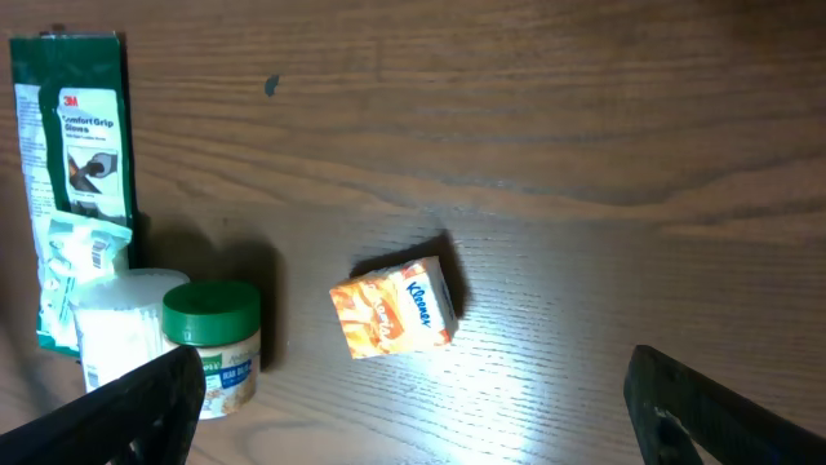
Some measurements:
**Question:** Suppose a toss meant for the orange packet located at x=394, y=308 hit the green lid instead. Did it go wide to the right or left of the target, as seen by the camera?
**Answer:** Left.

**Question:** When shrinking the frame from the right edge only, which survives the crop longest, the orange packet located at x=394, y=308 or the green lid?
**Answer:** The green lid.

